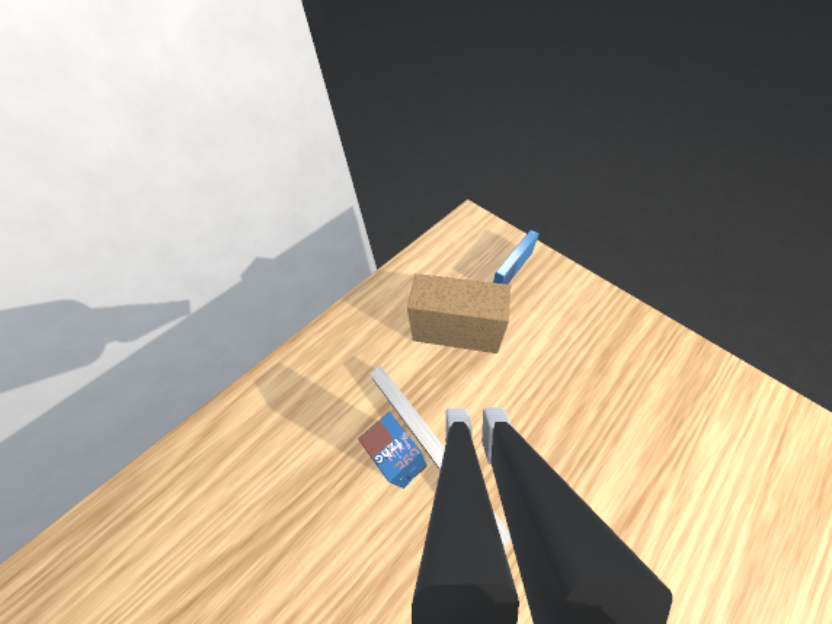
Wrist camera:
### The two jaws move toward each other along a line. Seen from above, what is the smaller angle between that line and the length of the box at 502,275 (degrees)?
51 degrees.

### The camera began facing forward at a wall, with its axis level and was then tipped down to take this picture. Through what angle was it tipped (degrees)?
59 degrees.

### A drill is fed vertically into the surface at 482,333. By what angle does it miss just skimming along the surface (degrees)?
0 degrees.

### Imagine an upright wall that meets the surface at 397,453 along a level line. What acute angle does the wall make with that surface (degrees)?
90 degrees.

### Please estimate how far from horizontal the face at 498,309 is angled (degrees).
0 degrees.

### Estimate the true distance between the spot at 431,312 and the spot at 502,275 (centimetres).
10 cm.

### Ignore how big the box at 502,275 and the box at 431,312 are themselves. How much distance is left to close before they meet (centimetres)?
3 cm.

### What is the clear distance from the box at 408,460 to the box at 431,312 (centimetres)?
9 cm.

